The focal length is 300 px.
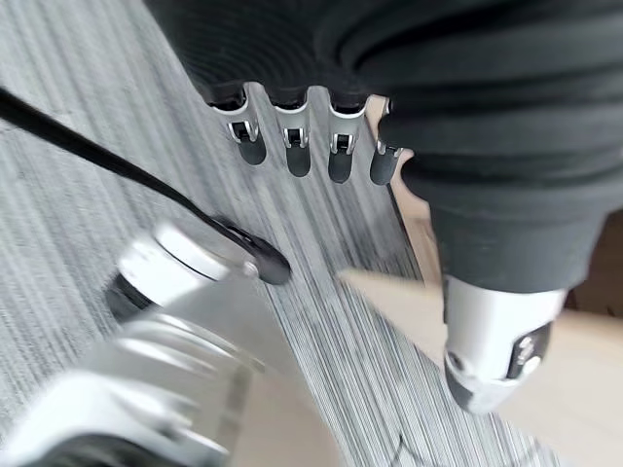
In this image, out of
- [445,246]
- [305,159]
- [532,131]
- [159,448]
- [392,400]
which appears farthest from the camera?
[392,400]

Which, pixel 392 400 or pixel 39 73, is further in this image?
pixel 392 400

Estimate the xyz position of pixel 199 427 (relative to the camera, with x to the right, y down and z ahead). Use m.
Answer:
(-0.045, 0.069, 0.120)

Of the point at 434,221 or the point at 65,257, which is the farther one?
the point at 65,257

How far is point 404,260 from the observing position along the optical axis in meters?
0.681

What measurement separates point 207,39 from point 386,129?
0.142ft

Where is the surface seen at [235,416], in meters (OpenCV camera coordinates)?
(-0.036, 0.074, 0.136)

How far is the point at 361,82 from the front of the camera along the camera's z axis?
61 millimetres

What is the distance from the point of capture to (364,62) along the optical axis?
5.5cm

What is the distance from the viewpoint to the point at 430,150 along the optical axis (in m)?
0.054

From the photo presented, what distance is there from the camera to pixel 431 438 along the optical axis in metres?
0.717

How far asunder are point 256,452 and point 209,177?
1.698 ft

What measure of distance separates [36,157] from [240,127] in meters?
0.550

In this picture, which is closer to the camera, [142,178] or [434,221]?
[434,221]

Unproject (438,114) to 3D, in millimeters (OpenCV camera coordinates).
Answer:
(20, -22, 50)

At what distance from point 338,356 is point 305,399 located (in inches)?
18.18

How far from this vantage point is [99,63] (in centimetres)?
51.4

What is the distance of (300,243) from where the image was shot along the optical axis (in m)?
0.619

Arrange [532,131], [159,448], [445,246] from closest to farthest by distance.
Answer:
[532,131] → [445,246] → [159,448]

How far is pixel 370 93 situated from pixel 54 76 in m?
0.665

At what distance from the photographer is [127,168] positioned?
0.550 ft

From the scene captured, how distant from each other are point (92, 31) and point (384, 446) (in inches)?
38.40

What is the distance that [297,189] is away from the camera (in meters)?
0.611
